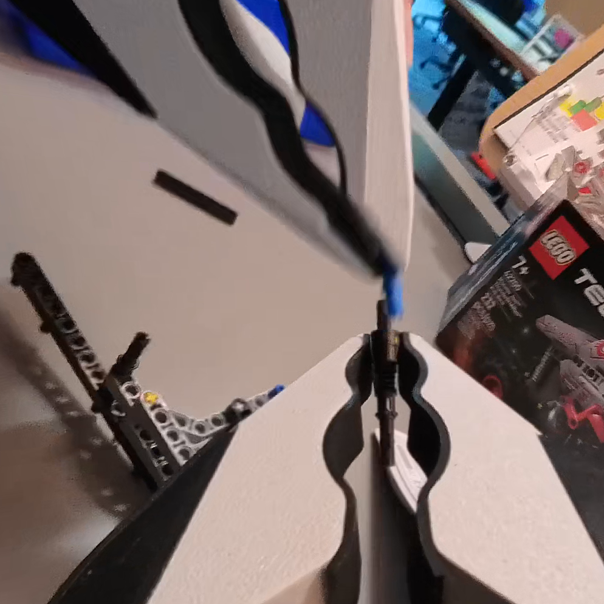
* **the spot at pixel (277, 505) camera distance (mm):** 76
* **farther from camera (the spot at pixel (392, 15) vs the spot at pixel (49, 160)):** spot at pixel (49, 160)
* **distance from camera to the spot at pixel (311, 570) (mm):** 64
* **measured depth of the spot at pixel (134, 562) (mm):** 69
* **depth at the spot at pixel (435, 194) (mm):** 610
